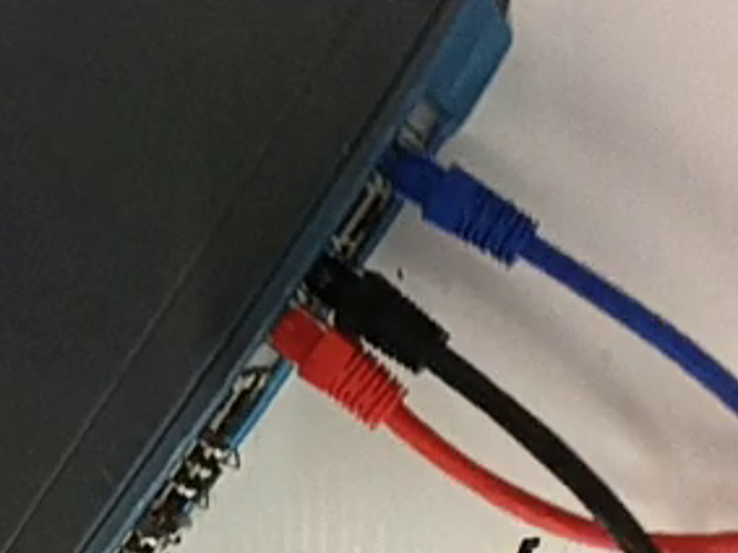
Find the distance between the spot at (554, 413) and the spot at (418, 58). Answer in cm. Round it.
About 9 centimetres.
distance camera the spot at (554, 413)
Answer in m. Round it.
About 0.21 metres.
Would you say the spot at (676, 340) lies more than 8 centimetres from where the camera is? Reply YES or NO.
YES.
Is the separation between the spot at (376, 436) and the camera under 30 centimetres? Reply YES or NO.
YES.
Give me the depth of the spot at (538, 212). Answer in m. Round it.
About 0.21 metres.
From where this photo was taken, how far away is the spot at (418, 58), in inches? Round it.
About 7 inches.
